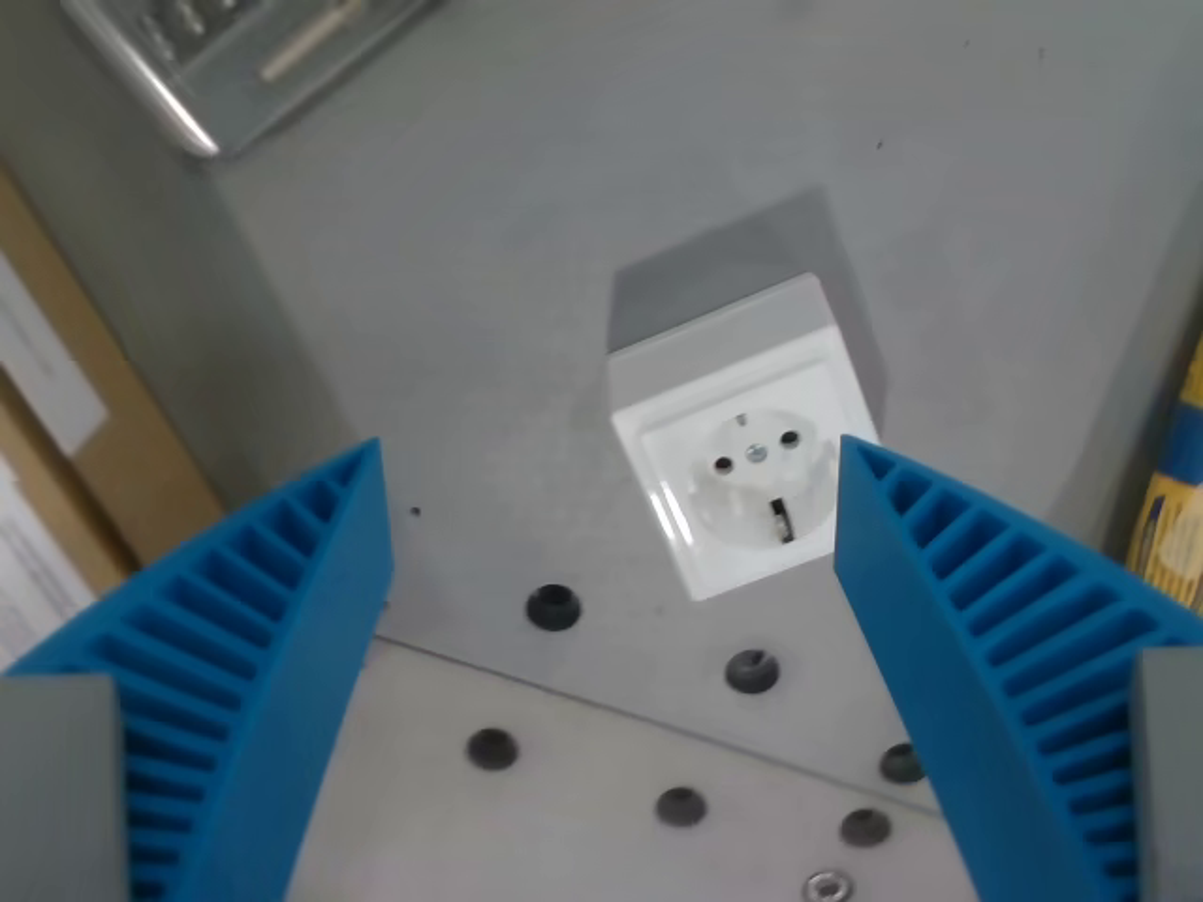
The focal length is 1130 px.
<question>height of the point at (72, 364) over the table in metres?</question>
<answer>0.030 m.</answer>
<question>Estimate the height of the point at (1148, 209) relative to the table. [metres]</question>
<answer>0.000 m.</answer>
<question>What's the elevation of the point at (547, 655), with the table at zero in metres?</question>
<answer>0.000 m.</answer>
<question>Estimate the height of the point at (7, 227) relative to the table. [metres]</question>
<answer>0.019 m.</answer>
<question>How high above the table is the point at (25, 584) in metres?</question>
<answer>0.062 m.</answer>
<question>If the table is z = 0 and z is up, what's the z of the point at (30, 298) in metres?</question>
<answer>0.030 m.</answer>
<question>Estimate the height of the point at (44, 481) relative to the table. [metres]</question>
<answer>0.062 m.</answer>
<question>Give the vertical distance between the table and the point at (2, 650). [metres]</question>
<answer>0.061 m.</answer>
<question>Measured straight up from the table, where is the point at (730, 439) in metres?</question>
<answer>0.040 m.</answer>
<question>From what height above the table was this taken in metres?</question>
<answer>0.315 m.</answer>
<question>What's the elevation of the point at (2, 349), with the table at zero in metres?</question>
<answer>0.055 m.</answer>
